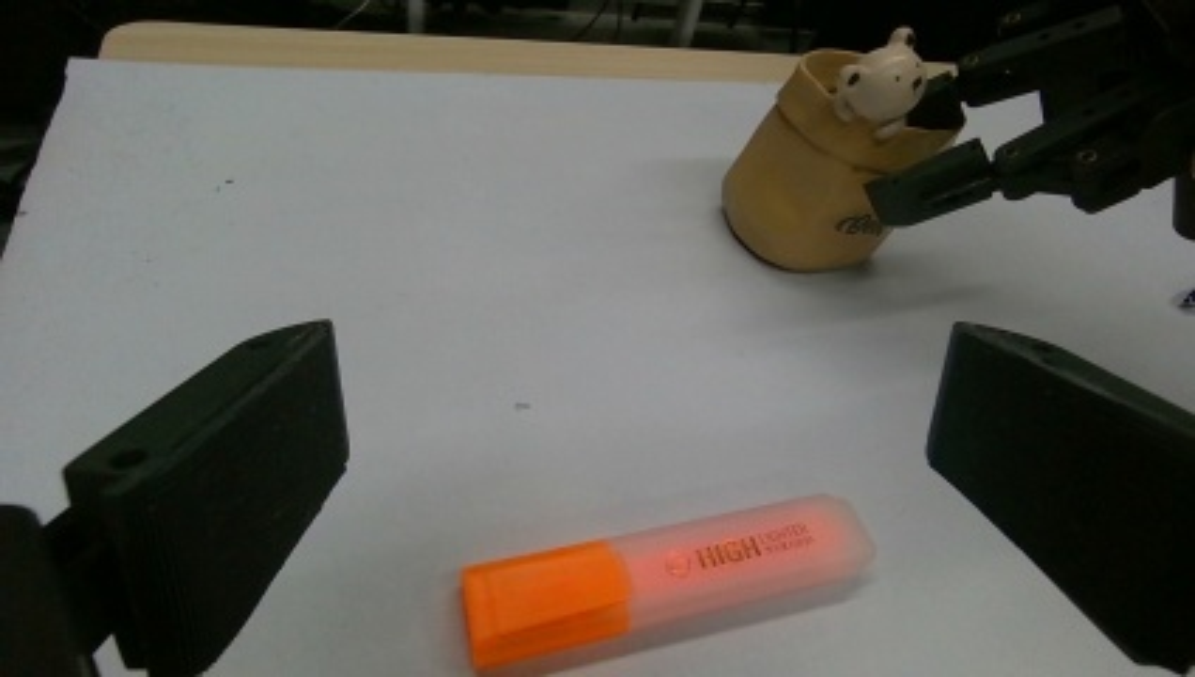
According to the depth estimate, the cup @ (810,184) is 26 centimeters from the camera.
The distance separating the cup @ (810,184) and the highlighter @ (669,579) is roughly 18 centimeters.
